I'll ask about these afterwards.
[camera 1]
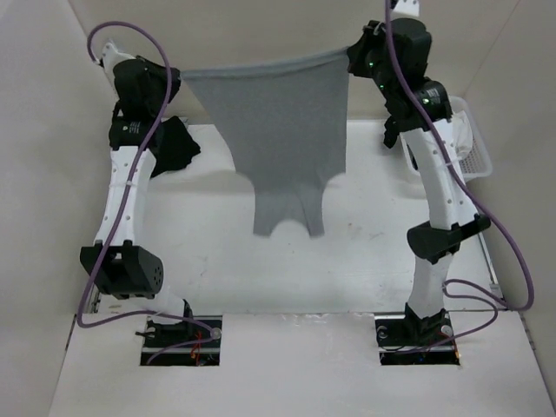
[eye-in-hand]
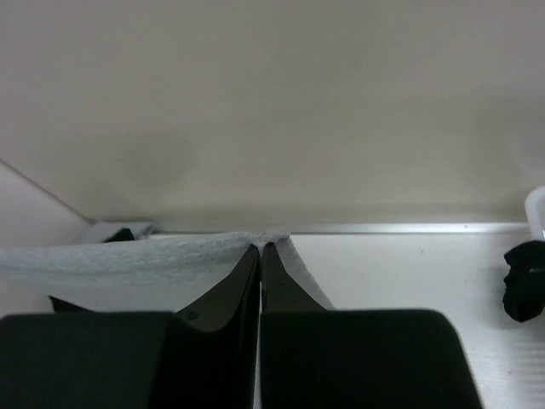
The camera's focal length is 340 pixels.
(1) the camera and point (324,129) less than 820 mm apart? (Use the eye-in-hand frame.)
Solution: Yes.
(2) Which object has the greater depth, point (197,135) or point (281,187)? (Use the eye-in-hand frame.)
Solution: Point (281,187).
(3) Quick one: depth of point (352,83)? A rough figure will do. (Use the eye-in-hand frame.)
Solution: 379 mm.
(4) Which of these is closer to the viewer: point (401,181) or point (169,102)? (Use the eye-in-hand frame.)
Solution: Point (169,102).
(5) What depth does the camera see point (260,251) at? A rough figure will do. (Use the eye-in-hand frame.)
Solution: 143 mm.
